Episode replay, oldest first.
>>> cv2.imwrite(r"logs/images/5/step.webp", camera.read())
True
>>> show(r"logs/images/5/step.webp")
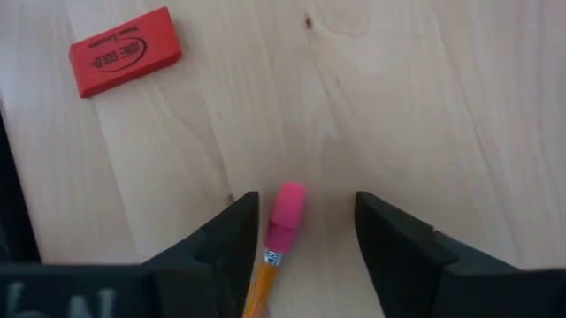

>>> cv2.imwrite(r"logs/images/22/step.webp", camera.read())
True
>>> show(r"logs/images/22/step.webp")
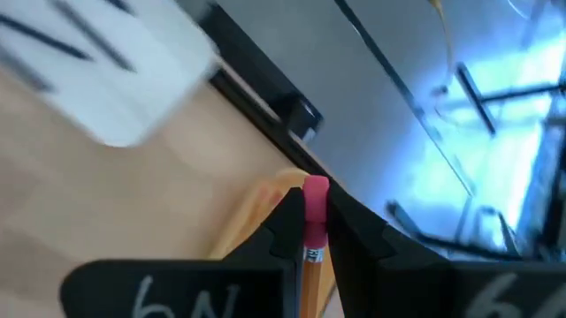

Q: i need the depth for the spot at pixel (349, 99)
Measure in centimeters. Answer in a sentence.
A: It's 166.9 cm away.
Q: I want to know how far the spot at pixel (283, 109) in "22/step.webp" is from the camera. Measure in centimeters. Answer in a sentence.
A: The spot at pixel (283, 109) in "22/step.webp" sits about 39.8 cm away.
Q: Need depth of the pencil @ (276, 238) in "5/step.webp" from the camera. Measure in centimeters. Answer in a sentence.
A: The depth is 10.5 cm.
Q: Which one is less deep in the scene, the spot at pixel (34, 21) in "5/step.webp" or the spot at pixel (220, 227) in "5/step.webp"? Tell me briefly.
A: Going with the spot at pixel (220, 227) in "5/step.webp".
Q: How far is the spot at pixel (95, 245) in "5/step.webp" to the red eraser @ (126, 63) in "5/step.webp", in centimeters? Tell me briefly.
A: About 7.6 cm apart.
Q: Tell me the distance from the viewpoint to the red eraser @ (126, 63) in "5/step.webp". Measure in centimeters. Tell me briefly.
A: Roughly 11.2 cm.
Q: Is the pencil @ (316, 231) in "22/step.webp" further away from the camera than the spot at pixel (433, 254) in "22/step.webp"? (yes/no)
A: Yes.
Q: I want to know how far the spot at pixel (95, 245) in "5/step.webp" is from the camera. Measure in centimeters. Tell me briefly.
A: Somewhere near 11.9 cm.
